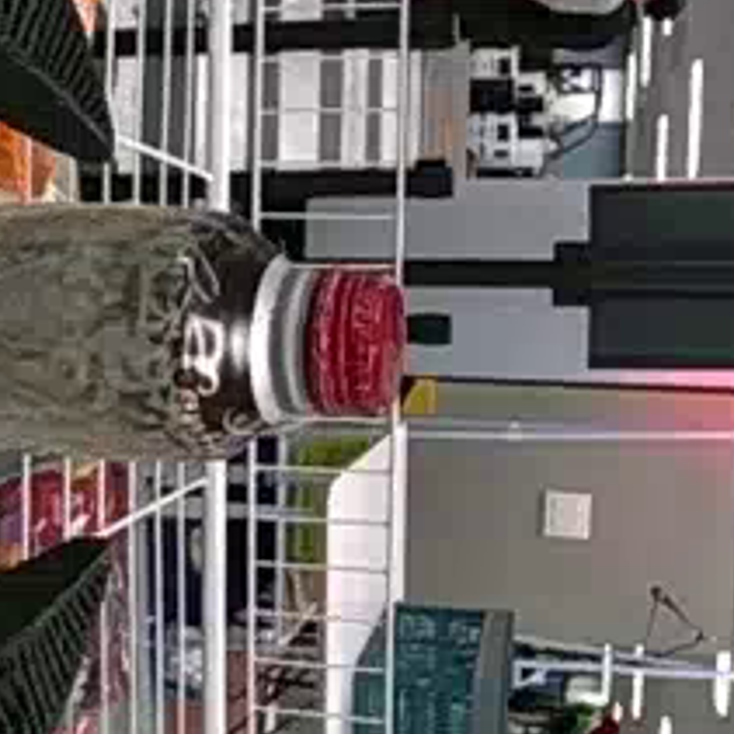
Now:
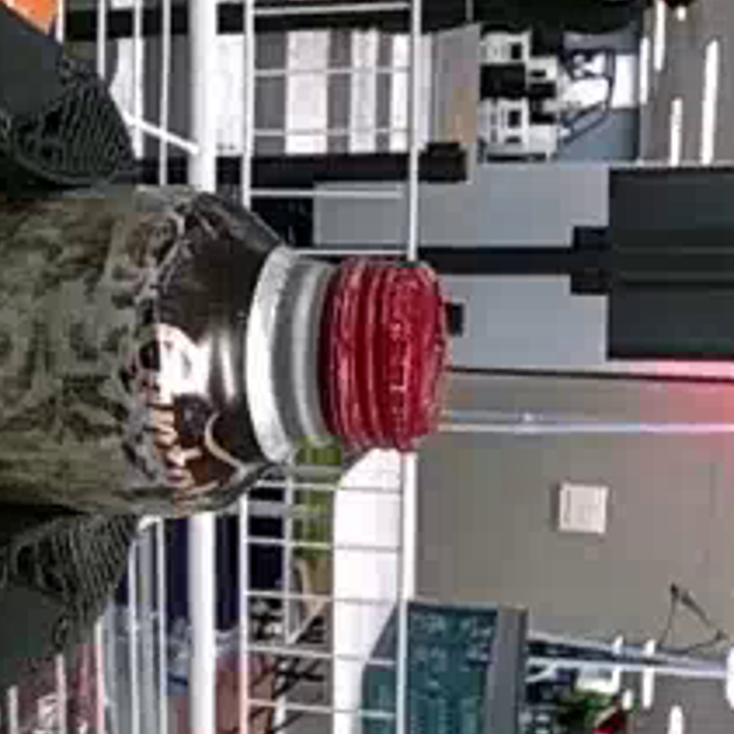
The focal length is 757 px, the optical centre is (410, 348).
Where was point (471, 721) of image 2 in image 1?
[459, 718]
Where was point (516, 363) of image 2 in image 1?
[503, 373]
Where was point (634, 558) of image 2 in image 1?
[618, 563]
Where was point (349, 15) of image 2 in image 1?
[340, 33]
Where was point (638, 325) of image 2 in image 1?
[617, 336]
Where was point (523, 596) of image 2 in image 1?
[512, 601]
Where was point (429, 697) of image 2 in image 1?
[418, 694]
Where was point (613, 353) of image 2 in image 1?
[594, 362]
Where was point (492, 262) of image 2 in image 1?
[477, 275]
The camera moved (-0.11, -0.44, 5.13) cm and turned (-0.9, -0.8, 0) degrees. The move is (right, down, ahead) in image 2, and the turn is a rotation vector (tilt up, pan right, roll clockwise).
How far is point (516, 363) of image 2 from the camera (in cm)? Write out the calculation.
Match in image 1: (503, 373)
Lens distortion: small
Without the rotation = (503, 373) rotated by (0.9, 0.8, 0) degrees = (514, 361)
Shift in x = 514 - 516 = -2 px, too small to triangulate
Depth by eye ~ 203.2 cm
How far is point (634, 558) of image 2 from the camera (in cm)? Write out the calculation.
Match in image 1: (618, 563)
Lens distortion: small
Without the rotation = (618, 563) rotated by (0.9, 0.8, 0) degrees = (628, 551)
Shift in y = 551 - 558 = -7 px, too small to triangulate
Depth by eye ~ 195.8 cm
